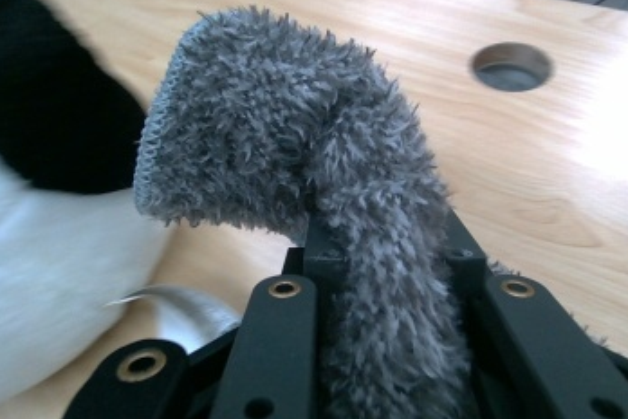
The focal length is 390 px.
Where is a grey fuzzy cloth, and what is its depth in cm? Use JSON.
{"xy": [284, 136], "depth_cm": 9.0}
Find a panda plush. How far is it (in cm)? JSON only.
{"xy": [64, 248], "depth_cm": 14.0}
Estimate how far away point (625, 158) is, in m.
0.198
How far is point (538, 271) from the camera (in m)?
0.171
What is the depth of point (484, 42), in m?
0.265
